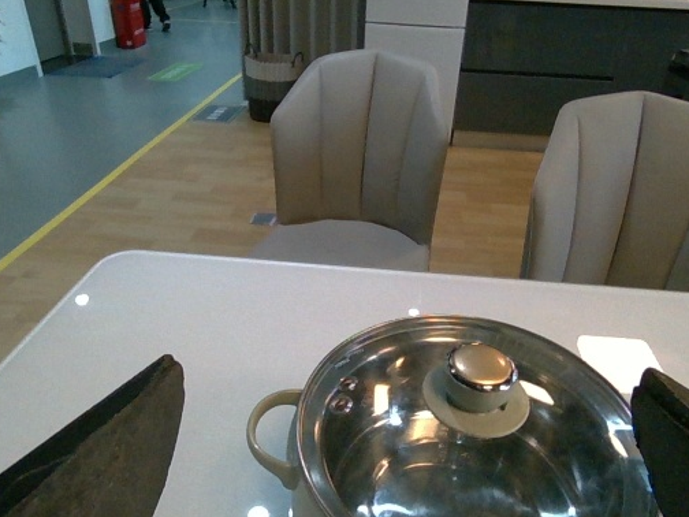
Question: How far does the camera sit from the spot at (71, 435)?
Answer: 7.6 cm.

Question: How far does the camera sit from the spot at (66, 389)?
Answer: 59.8 cm.

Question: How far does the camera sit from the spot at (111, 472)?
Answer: 7.6 cm.

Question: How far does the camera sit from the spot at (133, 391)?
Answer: 8.7 cm.

